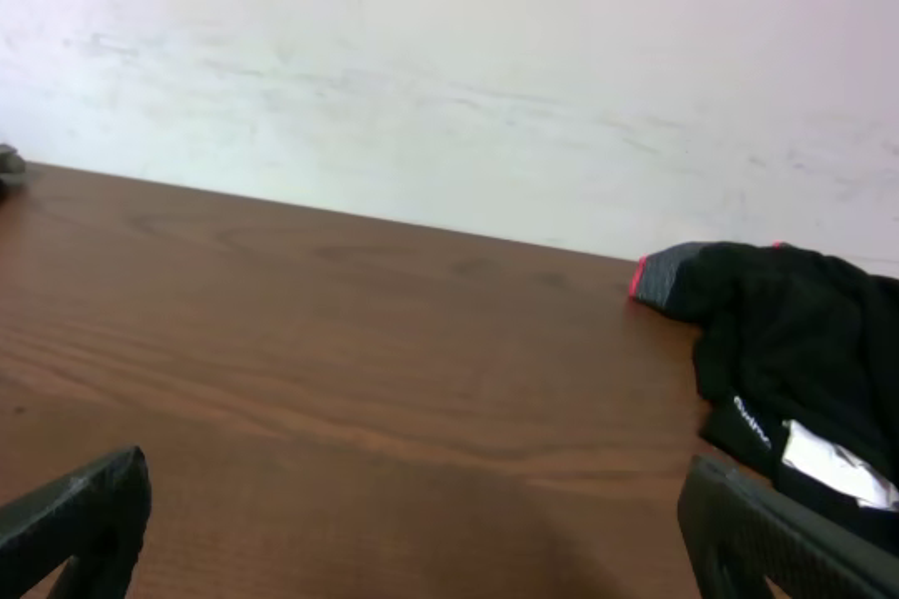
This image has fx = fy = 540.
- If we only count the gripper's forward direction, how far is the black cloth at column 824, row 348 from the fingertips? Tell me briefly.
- That'd be 276 millimetres.
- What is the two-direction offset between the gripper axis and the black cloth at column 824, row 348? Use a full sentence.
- Move the gripper 302 millimetres to the right and 128 millimetres down.
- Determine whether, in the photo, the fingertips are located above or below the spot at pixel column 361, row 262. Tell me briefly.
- The fingertips appear below the spot at pixel column 361, row 262 in the photo.
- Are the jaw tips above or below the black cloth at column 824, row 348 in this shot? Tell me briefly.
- The jaw tips appear below the black cloth at column 824, row 348 in the shot.
